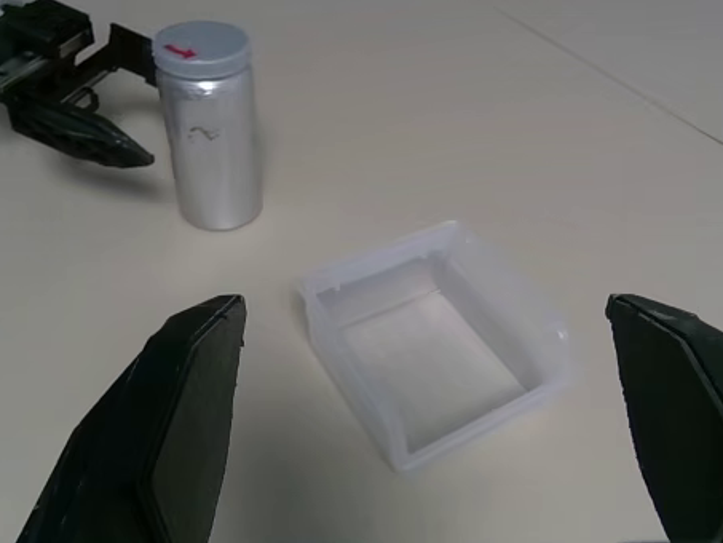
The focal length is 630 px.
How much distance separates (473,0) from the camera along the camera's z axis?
0.74 metres

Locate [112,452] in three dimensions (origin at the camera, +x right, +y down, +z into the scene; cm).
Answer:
(-3.1, 2.3, 7.9)

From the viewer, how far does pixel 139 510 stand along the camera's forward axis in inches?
2.98

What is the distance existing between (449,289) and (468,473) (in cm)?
11.7

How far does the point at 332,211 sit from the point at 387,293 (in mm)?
92

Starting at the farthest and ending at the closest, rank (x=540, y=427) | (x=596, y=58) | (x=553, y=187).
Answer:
(x=596, y=58) → (x=553, y=187) → (x=540, y=427)

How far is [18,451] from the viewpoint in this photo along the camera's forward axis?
0.956 feet

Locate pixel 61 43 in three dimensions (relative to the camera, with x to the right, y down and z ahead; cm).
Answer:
(-18.4, -13.9, 39.1)

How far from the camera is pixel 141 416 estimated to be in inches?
3.32

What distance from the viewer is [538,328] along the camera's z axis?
1.126ft

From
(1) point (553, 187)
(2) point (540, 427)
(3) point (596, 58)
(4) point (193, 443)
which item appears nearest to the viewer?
(4) point (193, 443)

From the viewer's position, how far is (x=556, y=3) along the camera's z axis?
745 millimetres

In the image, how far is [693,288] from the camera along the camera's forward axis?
389 mm

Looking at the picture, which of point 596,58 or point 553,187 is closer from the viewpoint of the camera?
point 553,187

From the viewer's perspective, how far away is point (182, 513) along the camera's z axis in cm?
8.6

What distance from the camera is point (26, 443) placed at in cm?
29.4

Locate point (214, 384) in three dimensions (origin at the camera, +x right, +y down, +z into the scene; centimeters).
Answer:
(-2.4, 1.8, 10.4)

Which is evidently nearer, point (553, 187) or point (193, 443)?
point (193, 443)

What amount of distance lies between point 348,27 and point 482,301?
1.361 ft

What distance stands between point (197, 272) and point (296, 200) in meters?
0.09

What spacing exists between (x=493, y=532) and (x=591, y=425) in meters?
0.08

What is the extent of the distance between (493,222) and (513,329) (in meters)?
0.10

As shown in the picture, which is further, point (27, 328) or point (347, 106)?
point (347, 106)
